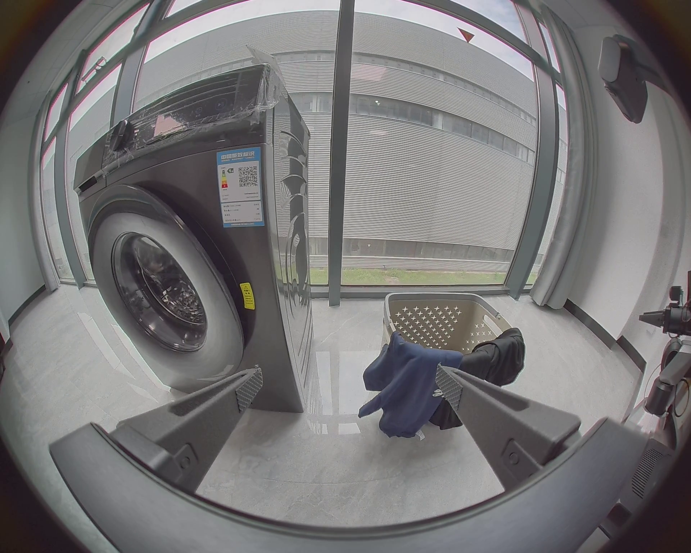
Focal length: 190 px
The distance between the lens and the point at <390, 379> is 427 mm.
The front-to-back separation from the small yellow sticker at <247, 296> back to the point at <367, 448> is 133 mm.
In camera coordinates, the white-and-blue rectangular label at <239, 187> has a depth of 222 mm.
